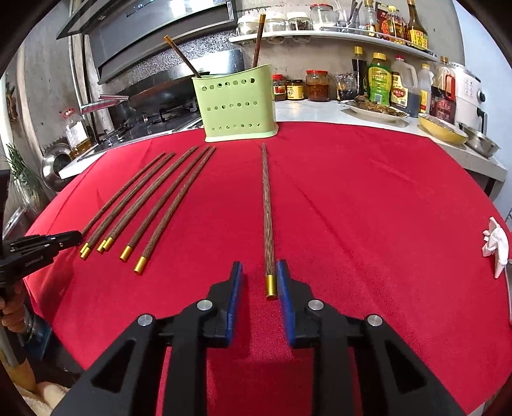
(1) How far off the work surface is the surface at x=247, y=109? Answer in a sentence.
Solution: The surface at x=247, y=109 is 5.5 centimeters above the work surface.
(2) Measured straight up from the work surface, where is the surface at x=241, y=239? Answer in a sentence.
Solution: The surface at x=241, y=239 is 0.0 centimeters above the work surface.
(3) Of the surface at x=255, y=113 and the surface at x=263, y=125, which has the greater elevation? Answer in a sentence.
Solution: The one that's higher is the surface at x=255, y=113.
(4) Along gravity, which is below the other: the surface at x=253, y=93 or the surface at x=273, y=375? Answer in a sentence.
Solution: Of the surface at x=253, y=93 and the surface at x=273, y=375, the surface at x=273, y=375 is lower.
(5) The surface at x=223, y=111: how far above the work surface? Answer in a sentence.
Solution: Measured up from the work surface, the surface at x=223, y=111 is at 5.7 centimeters.
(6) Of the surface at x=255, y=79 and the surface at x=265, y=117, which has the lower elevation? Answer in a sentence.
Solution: Of the surface at x=255, y=79 and the surface at x=265, y=117, the surface at x=265, y=117 is lower.
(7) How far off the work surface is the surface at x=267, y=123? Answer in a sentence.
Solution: Relative to the work surface, the height of the surface at x=267, y=123 is 2.5 centimeters.
